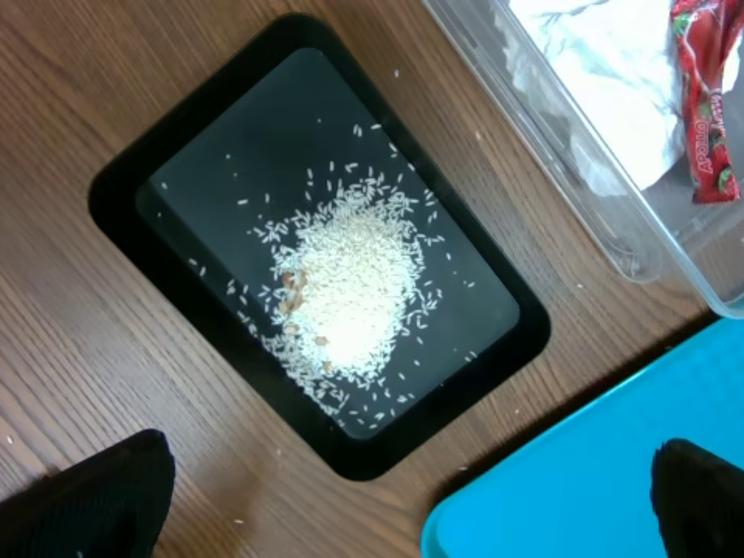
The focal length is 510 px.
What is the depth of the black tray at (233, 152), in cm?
36.3
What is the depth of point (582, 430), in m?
0.407
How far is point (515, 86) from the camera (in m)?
0.338
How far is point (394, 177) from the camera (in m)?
0.355
